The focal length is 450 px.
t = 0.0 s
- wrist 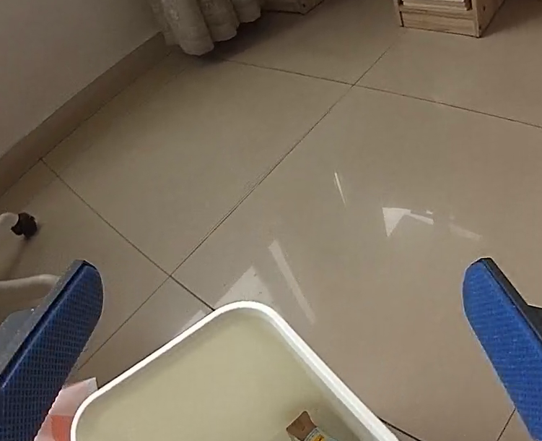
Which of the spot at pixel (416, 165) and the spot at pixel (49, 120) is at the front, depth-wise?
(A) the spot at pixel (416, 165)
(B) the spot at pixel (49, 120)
A
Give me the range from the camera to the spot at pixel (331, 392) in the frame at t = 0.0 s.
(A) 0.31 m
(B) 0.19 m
A
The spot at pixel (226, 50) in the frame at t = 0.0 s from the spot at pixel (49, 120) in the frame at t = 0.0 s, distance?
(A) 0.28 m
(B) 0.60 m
B
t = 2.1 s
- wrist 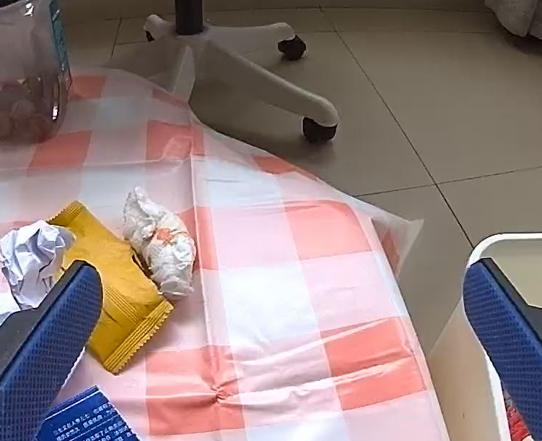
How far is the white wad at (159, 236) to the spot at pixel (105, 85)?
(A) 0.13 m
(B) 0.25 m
B
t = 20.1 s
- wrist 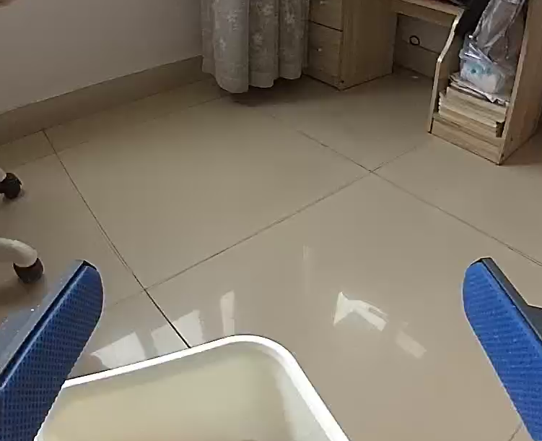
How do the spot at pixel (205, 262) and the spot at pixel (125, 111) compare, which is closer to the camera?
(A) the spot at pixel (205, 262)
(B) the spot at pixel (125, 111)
A
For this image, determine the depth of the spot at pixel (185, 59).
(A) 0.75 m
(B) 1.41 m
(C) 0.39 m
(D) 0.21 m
B
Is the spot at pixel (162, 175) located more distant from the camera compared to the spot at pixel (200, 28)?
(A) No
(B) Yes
A
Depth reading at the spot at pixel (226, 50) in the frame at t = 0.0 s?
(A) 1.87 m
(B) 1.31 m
B
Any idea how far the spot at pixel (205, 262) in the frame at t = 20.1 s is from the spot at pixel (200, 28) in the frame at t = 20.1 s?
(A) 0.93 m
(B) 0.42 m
A
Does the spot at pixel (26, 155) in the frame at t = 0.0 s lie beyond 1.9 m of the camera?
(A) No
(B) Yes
A
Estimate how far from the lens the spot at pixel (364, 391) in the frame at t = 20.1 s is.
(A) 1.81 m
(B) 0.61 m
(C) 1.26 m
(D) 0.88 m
B
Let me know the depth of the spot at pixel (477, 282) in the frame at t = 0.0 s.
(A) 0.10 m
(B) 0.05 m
A
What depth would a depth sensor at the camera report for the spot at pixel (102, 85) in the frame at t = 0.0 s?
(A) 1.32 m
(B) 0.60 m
A
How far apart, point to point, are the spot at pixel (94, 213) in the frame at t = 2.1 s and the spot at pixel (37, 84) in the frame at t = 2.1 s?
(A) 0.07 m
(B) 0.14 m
B
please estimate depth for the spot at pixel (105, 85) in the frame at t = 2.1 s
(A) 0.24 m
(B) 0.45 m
B
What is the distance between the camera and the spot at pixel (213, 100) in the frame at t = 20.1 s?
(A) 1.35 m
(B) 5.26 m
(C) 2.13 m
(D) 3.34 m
A
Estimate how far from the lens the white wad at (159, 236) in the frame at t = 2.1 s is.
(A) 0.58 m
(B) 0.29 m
B
